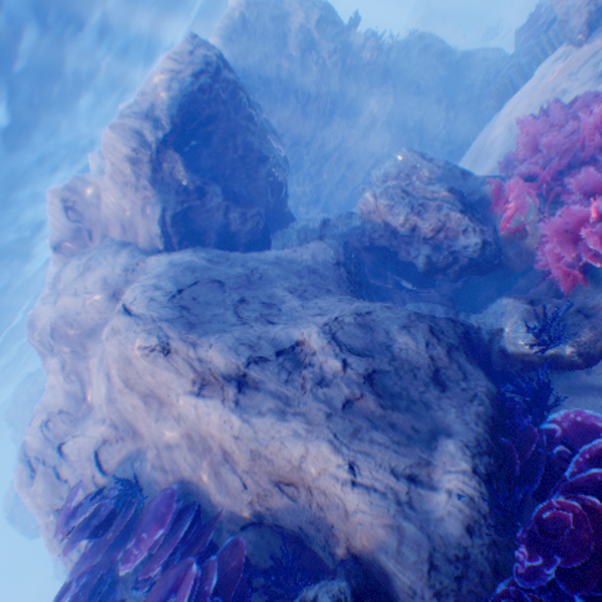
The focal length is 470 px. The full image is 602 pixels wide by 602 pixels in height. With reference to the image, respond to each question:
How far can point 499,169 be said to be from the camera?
10.3m

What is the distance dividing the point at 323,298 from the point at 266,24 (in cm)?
1168

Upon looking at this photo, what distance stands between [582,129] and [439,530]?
19.8ft

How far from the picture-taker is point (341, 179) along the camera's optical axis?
53.5 feet

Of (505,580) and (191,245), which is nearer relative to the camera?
(505,580)

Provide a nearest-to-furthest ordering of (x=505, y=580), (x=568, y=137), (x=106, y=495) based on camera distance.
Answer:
(x=505, y=580), (x=106, y=495), (x=568, y=137)

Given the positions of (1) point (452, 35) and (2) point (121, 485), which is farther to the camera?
(1) point (452, 35)

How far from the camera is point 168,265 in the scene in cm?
739

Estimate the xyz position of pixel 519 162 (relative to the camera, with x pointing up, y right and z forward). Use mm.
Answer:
(2591, 4130, 8826)

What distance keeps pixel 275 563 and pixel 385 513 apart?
161 centimetres

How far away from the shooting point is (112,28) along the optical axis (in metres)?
16.3

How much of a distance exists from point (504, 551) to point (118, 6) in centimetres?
1810

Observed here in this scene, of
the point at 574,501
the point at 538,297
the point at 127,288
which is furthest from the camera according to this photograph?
the point at 127,288

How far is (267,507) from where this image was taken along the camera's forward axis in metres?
5.05

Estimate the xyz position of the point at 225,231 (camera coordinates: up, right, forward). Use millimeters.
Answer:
(1284, -1396, 9015)

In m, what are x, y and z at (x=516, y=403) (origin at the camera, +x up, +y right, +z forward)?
(-1.15, 2.41, 5.08)

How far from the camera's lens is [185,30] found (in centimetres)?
2209

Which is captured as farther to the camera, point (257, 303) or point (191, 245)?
point (191, 245)

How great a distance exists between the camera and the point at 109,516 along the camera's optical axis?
6.22m

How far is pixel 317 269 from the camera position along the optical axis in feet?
24.3

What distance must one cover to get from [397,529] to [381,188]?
18.6 feet

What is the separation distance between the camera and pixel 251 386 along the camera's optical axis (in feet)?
17.4

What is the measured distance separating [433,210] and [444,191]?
415 mm
